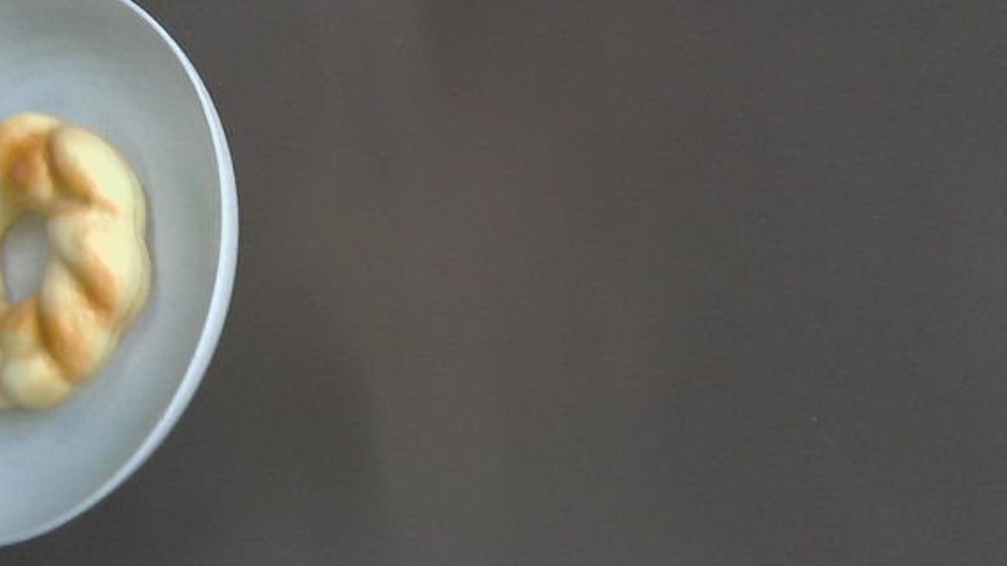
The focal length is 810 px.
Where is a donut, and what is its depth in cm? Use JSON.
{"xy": [4, 354], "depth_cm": 24.6}
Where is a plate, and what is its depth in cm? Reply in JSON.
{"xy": [55, 44], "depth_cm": 26.4}
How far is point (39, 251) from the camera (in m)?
0.259
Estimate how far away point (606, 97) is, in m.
0.360
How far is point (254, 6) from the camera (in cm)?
44.1
